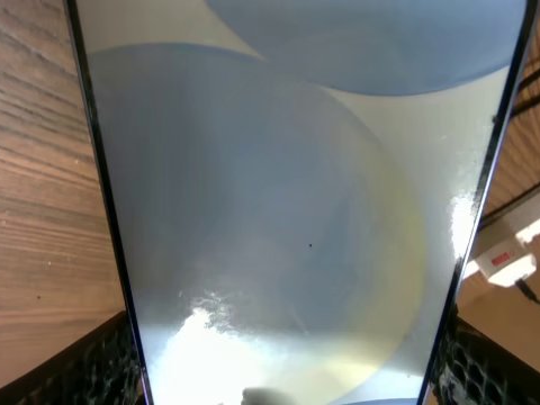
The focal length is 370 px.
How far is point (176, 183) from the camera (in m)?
0.071
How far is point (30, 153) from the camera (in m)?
0.137
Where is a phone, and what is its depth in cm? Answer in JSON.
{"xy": [297, 117], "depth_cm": 6.6}
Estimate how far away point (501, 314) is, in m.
0.741
